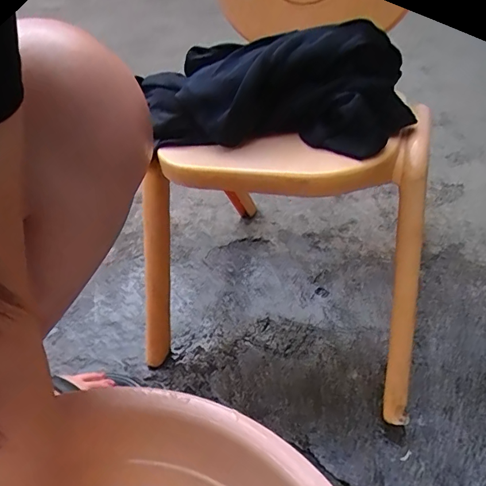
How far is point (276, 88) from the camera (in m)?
0.415
